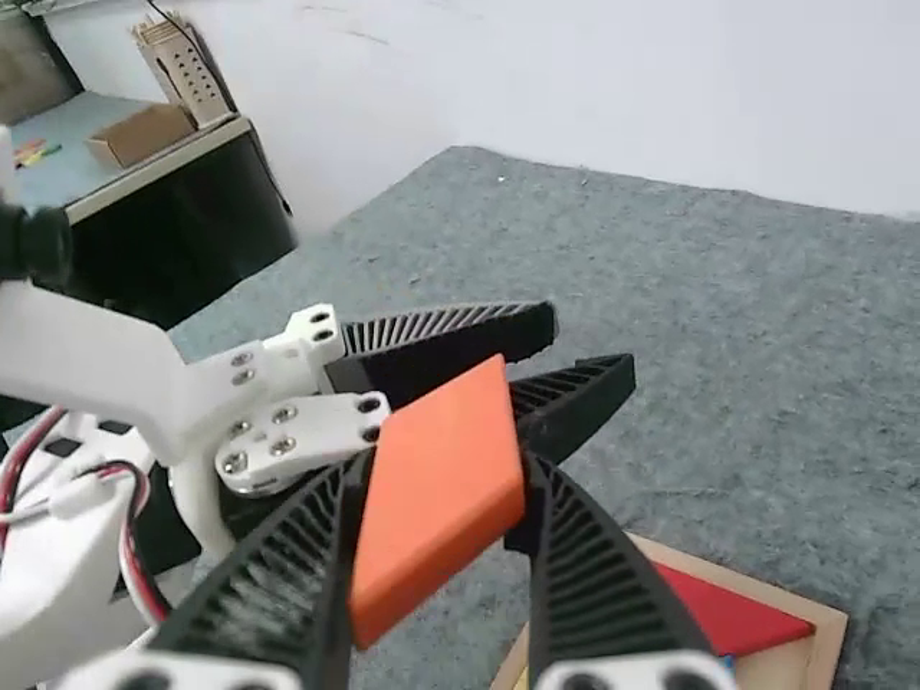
Q: What would the cardboard box measure tip to tip in cm?
A: 20.2
